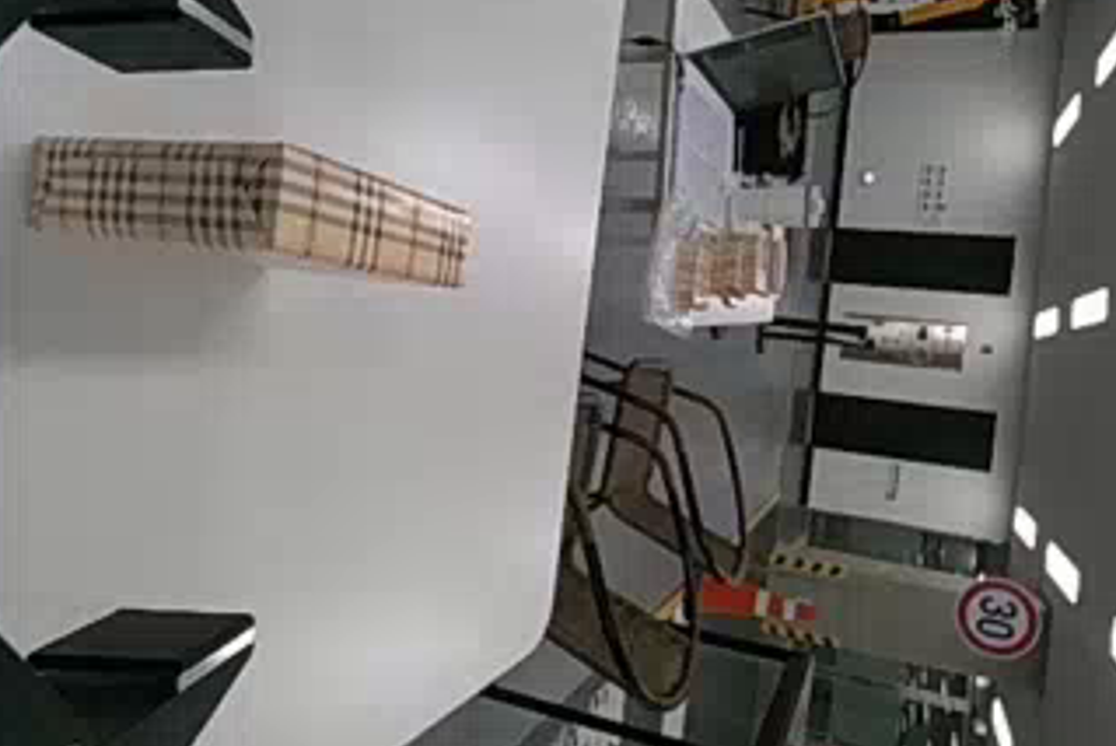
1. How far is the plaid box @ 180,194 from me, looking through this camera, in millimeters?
The camera is 221 mm from the plaid box @ 180,194.
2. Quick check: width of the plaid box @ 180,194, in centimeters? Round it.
Close to 3 cm.
